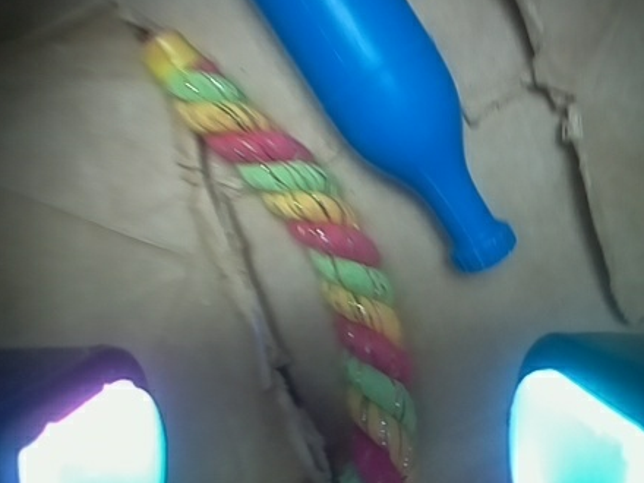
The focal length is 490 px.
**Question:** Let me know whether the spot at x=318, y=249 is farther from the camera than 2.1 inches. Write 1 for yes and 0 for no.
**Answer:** 1

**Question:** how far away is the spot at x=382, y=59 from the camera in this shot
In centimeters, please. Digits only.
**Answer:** 11.2

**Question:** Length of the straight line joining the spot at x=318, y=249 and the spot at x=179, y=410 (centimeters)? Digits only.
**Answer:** 6.0

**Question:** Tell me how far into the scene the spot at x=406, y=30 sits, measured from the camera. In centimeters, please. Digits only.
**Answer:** 11.3

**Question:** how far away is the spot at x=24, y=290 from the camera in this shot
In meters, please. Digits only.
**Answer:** 0.135

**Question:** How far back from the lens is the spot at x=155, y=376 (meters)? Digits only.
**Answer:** 0.138

